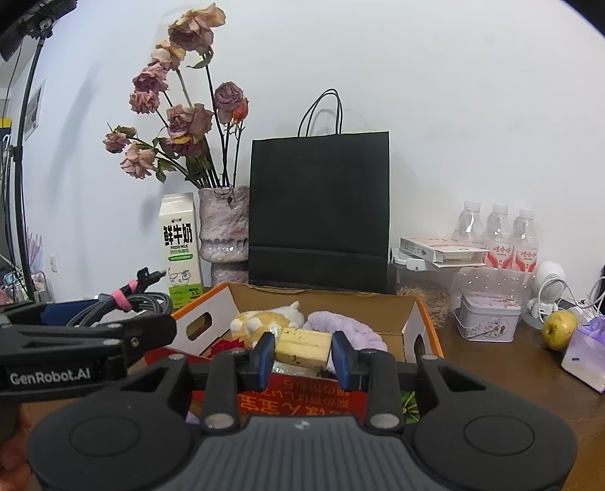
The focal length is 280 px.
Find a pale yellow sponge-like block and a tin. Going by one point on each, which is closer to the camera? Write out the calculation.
Pale yellow sponge-like block: pixel (301, 338), depth: about 14.4 cm
Tin: pixel (488, 317), depth: about 38.5 cm
Depths: 14.4 < 38.5
Answer: pale yellow sponge-like block
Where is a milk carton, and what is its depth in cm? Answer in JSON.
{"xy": [180, 246], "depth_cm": 52.3}
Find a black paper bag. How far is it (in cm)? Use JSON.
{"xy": [320, 212], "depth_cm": 46.5}
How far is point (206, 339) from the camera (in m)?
0.399
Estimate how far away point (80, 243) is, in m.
0.921
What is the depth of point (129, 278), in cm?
84.3
